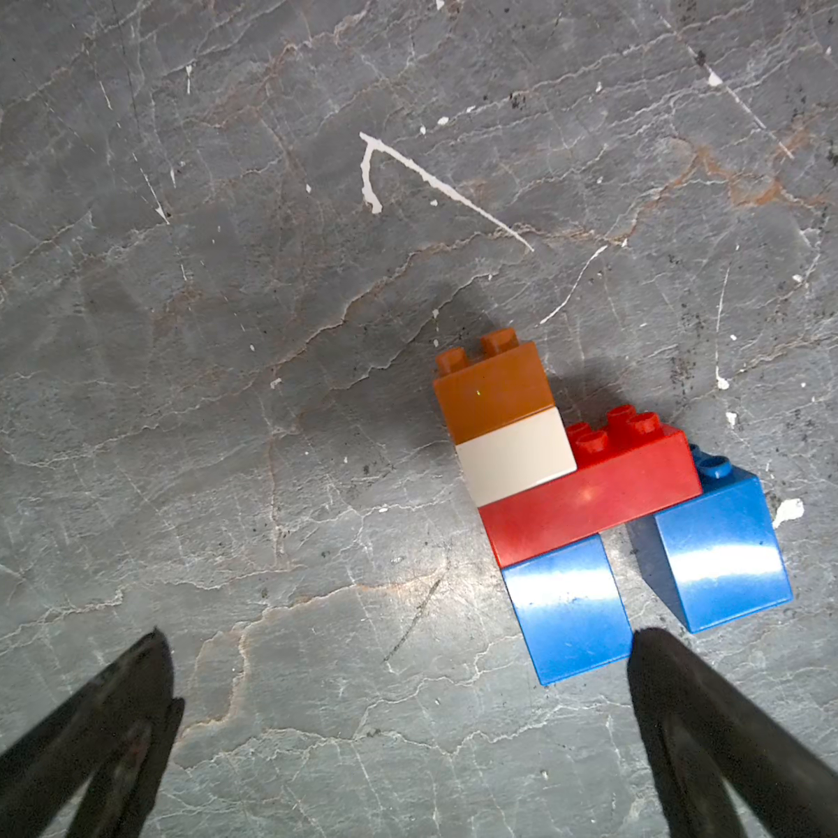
In order to align with the orange brick located at (493, 391), should the arm translate left or right? Format: JSON
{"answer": "right"}
Does the robot need to move its hand up or down, as its camera sees things, to point at the orange brick located at (493, 391)? Format: JSON
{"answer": "up"}
how far the red bar located at (637, 466) from gripper fingers
[millimeters] Format: JSON
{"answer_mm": 85}
